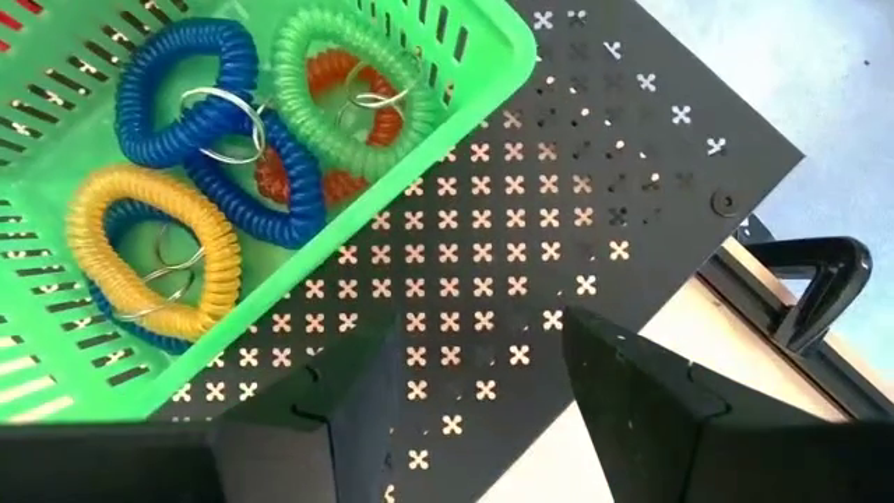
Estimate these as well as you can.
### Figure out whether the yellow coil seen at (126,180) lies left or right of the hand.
left

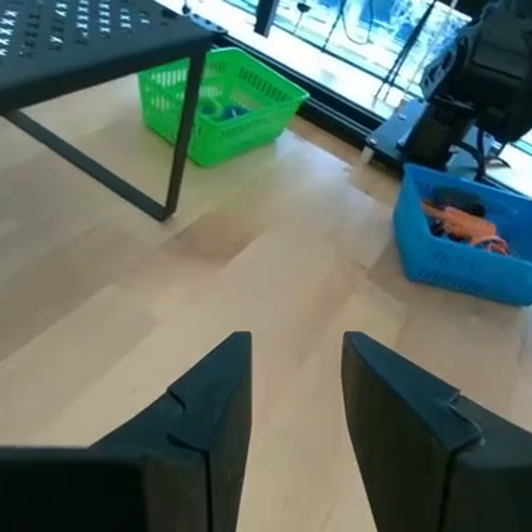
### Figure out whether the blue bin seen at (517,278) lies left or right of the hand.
right

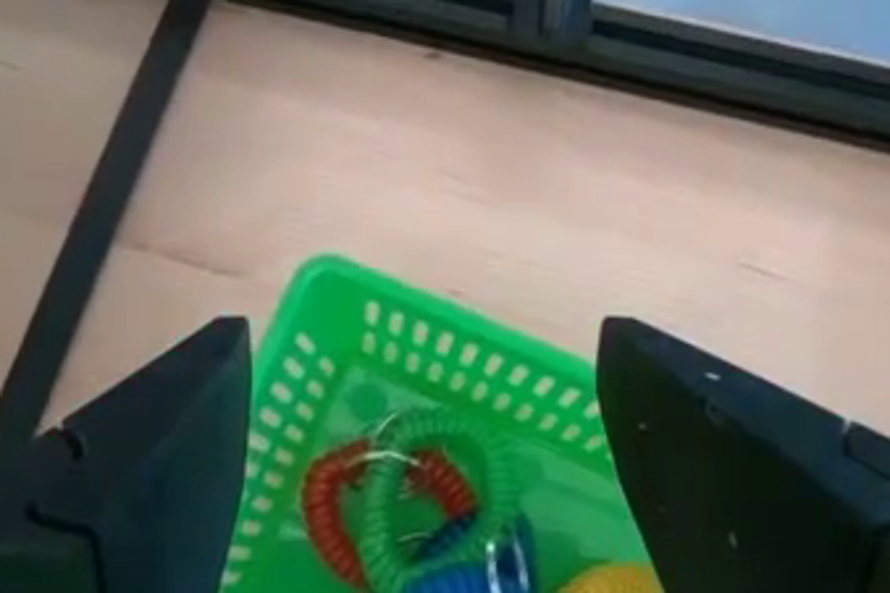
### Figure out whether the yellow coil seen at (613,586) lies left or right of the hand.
right

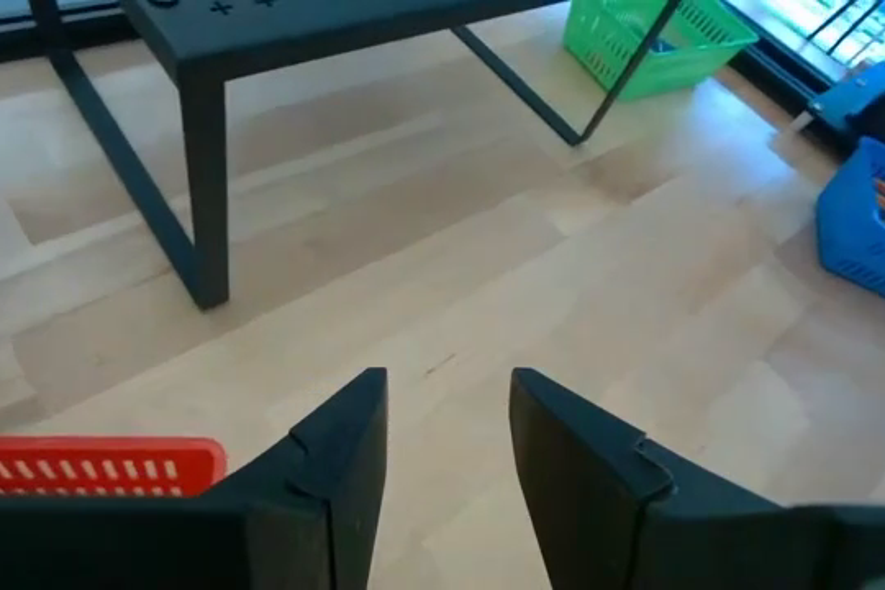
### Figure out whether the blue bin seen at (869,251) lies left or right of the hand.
right

